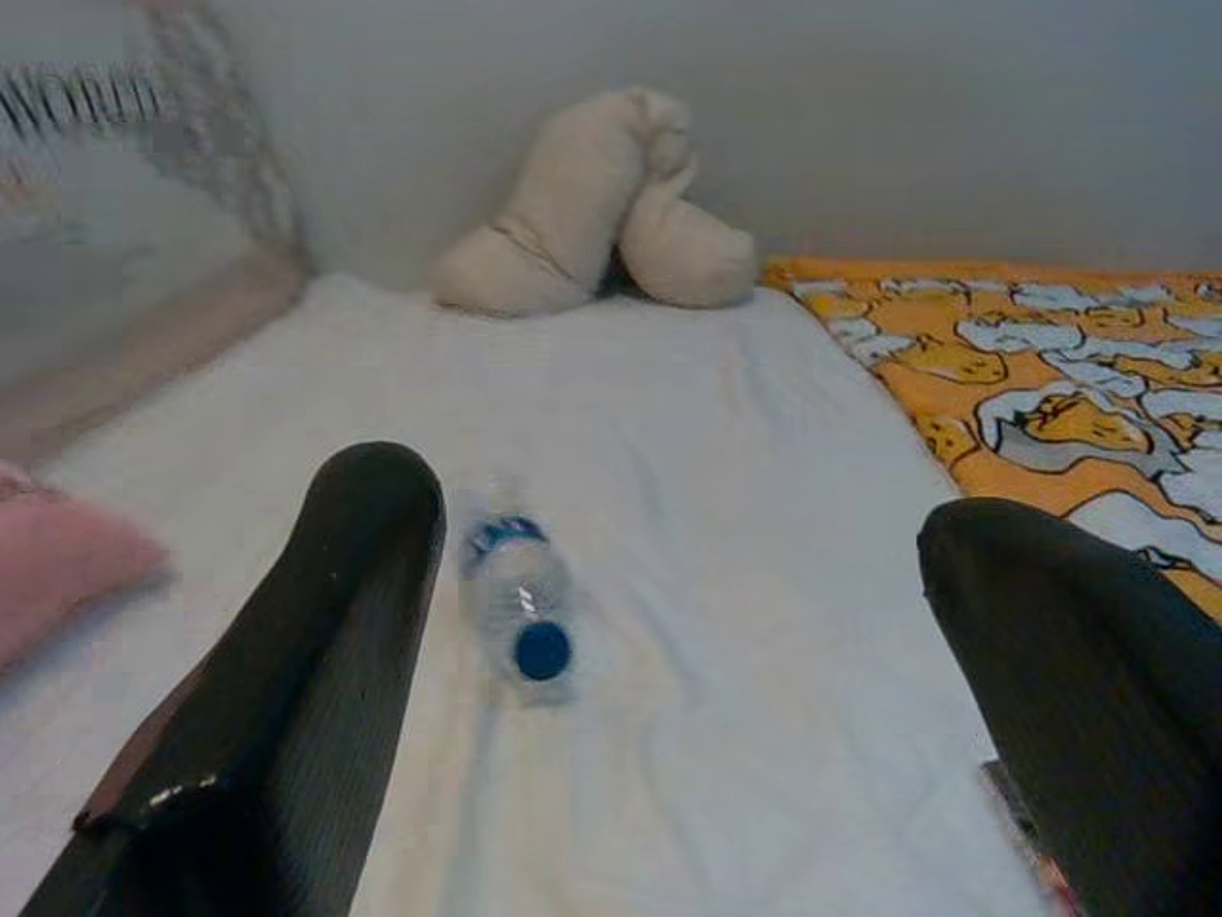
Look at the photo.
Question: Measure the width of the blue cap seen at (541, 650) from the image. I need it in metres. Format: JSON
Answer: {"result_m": 0.028}

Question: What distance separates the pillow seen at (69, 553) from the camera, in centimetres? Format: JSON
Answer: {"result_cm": 42.5}

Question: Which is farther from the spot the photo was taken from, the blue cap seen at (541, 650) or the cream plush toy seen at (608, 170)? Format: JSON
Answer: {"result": "cream plush toy"}

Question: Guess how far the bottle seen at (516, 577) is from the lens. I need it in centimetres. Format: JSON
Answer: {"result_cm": 42.3}

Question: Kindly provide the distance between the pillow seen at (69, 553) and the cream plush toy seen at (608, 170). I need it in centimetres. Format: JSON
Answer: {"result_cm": 83.4}

